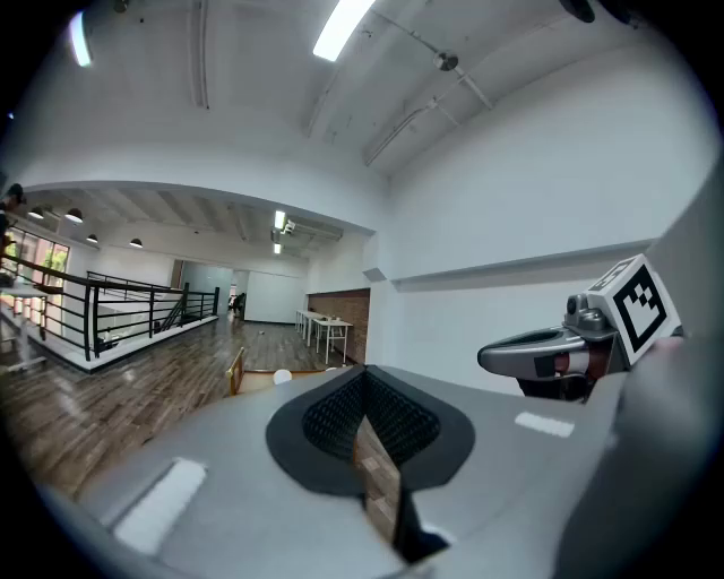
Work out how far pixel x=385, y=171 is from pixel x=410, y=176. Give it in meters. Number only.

0.48

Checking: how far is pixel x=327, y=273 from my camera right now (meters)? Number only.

4.58

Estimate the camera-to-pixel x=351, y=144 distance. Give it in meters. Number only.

2.01

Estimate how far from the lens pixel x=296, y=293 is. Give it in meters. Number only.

6.35

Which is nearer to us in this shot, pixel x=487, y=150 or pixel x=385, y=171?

pixel x=487, y=150

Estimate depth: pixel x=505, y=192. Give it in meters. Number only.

1.04

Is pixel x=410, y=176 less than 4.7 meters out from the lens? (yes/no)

Yes

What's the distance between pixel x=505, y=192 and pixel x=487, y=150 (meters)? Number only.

0.52

